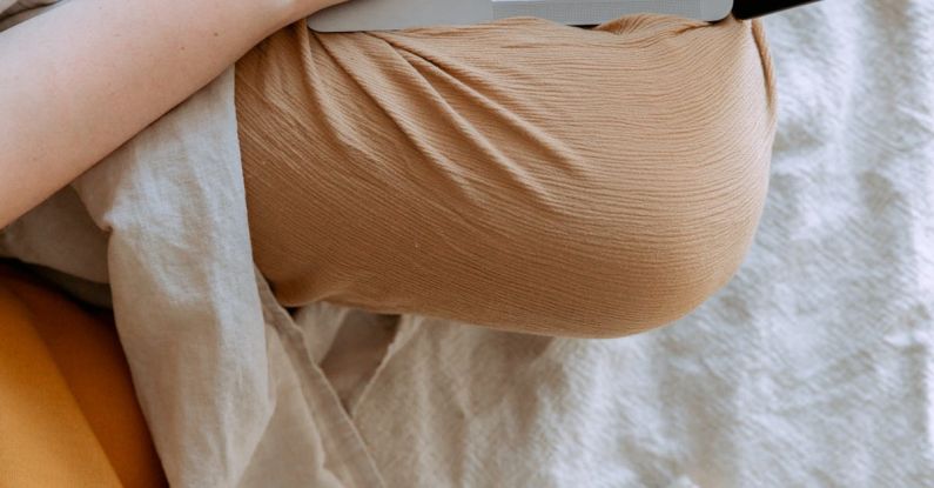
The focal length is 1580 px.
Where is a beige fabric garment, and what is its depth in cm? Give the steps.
Position in the image: (509, 171)
Edges: (246, 171), (767, 166)
Size in the image = √((767 - 246)² + (171 - 166)²) = 521 px
Actual size ≈ 29.0 cm
Depth = focal length · actual size / size in the image = 1580 · 29.0 / 521 = 87.9 cm
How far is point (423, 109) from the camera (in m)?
0.868
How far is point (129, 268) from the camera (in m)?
0.866
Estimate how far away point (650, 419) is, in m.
1.129
